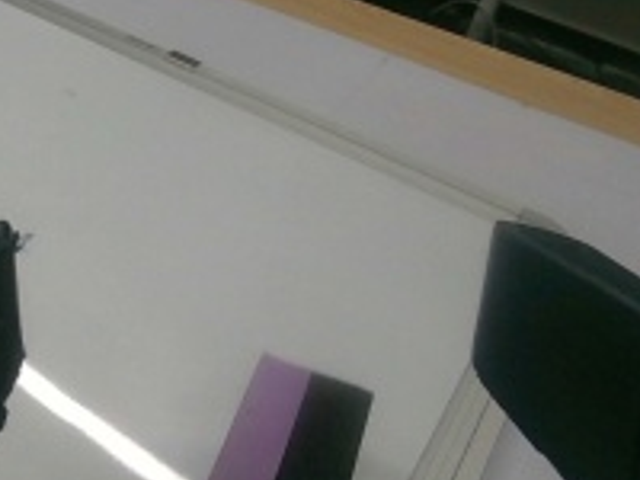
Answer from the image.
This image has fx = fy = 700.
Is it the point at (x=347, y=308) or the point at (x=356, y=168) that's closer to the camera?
It's the point at (x=347, y=308).

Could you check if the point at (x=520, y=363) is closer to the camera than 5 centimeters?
No.

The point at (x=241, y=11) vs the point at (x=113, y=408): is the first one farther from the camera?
Yes.

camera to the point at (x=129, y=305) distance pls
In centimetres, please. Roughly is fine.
The camera is 23 centimeters from the point at (x=129, y=305).

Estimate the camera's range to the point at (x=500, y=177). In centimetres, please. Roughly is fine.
Maybe 34 centimeters.

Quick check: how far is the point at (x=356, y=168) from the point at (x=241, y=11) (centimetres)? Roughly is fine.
Roughly 16 centimeters.

